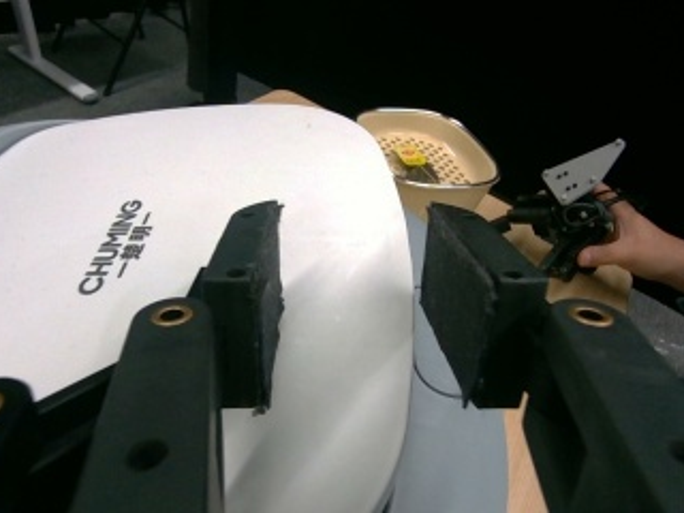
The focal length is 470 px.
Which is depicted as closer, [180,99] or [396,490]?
[396,490]

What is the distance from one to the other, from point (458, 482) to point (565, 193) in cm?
45.3

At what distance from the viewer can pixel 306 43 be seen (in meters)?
1.408

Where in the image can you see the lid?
(133, 246)

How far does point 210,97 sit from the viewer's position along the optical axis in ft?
5.786

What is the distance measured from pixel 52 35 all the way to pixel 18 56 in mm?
300

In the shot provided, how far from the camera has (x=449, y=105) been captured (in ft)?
3.785

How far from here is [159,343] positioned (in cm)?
6.7

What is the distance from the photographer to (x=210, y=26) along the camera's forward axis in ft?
5.337

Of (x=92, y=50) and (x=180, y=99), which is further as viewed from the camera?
(x=92, y=50)

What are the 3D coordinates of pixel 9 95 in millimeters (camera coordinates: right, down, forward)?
(-1277, -620, 1710)

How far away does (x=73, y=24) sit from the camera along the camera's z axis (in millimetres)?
2199

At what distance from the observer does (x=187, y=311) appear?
0.074m

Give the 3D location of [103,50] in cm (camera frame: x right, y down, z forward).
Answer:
(-113.1, -97.9, 213.6)

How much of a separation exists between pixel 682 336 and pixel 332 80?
1.398 m

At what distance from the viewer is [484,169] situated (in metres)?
0.502

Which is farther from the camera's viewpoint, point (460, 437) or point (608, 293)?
point (608, 293)

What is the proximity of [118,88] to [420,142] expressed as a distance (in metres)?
1.809
